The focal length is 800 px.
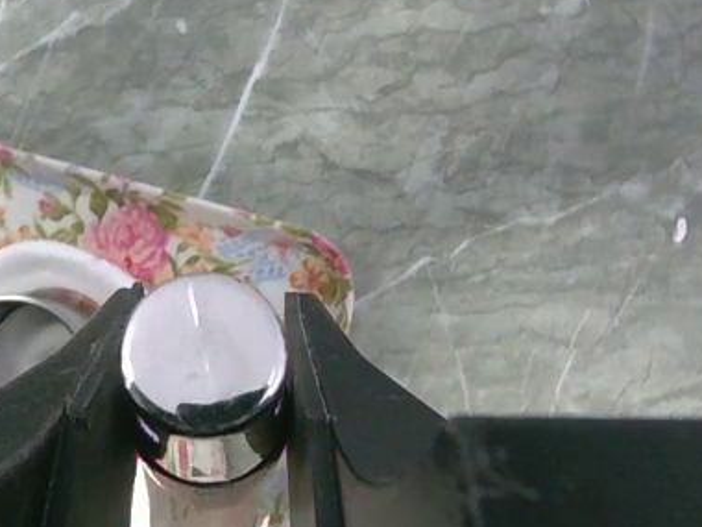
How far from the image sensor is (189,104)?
0.955 feet

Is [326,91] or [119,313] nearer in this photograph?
[119,313]

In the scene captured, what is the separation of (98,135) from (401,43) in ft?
0.388

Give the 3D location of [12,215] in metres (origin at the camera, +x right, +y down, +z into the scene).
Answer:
(-0.132, -0.018, 0.297)

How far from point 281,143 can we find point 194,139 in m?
0.033

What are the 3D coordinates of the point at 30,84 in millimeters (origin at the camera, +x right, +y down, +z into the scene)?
(-125, -70, 296)

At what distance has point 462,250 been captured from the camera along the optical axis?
0.287 meters

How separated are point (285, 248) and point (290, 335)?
0.164 meters

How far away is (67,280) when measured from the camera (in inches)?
11.26

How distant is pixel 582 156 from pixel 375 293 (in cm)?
8.4

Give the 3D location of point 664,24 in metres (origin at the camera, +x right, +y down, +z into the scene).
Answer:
(0.104, -0.080, 0.276)

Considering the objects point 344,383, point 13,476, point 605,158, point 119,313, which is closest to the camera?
point 13,476

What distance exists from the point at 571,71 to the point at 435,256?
78 mm

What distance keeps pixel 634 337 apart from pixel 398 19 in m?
0.135

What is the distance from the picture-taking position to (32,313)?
0.286 meters

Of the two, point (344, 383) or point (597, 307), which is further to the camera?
point (597, 307)

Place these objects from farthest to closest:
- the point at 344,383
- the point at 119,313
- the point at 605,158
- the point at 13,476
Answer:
the point at 605,158 → the point at 119,313 → the point at 344,383 → the point at 13,476

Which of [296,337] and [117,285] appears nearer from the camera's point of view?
[296,337]

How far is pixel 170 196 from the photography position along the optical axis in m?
0.277

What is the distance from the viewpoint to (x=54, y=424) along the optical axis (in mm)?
83

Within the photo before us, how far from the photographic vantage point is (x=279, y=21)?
0.286m

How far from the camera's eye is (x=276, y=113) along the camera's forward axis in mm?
289

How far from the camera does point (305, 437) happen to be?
0.091 m
